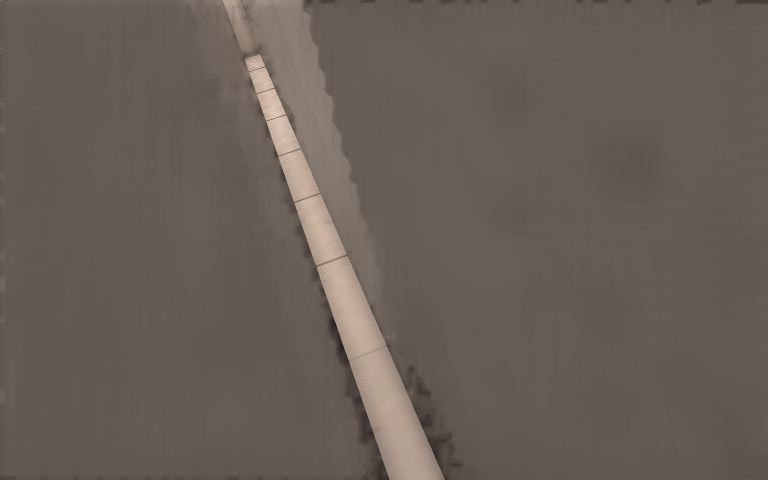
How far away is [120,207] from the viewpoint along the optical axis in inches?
2.57

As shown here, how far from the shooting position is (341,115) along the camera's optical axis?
420 mm

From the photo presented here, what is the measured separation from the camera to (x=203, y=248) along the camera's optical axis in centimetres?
10.3

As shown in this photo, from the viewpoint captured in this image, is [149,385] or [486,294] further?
[486,294]

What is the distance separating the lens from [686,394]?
9.5 centimetres

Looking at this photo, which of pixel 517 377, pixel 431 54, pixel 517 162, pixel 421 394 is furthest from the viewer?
pixel 421 394

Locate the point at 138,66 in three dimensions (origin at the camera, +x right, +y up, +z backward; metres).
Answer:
(-0.053, 0.038, -0.105)

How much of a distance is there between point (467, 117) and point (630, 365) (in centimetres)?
8.4

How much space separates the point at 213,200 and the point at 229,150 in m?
0.095

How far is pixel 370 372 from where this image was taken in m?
0.926

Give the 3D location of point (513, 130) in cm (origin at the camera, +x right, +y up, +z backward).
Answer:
(3.3, 2.8, -12.6)

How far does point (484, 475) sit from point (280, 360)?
0.284m

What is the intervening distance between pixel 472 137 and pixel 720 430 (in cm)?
9.9

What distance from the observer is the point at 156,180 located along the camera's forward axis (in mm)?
87

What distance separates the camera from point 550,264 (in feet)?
0.435

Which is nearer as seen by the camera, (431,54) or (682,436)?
(682,436)

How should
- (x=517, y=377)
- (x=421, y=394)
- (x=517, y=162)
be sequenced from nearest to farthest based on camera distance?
(x=517, y=162) → (x=517, y=377) → (x=421, y=394)

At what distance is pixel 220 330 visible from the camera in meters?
0.093

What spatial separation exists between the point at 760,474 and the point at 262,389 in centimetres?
9.6

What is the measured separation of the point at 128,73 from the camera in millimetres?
95

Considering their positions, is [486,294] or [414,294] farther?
[414,294]

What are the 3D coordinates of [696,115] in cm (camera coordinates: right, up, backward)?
(4.5, 1.8, -7.0)

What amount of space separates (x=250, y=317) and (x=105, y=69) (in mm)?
68
